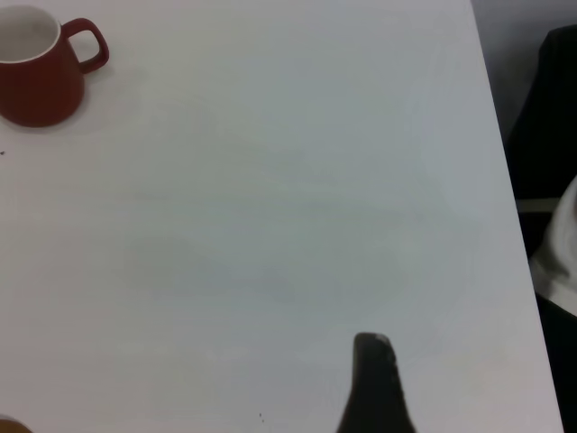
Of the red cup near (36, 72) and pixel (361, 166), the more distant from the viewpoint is pixel (361, 166).
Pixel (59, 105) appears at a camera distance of 542 mm.
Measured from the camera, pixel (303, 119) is 598 mm away.
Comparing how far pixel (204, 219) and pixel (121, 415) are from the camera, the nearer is pixel (121, 415).
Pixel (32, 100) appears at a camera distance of 520 mm.
